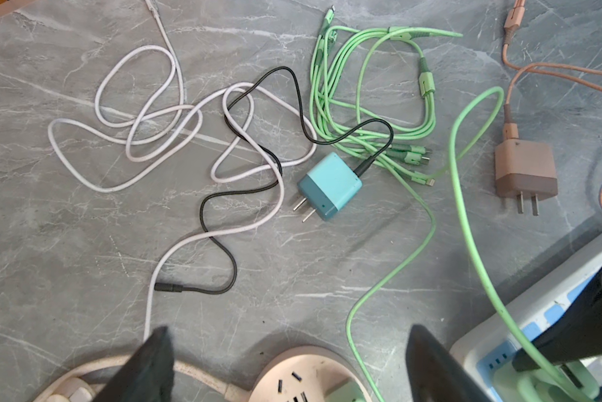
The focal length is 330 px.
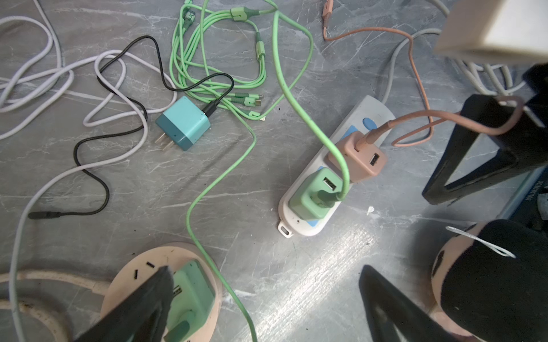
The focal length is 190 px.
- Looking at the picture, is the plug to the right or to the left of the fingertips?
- right
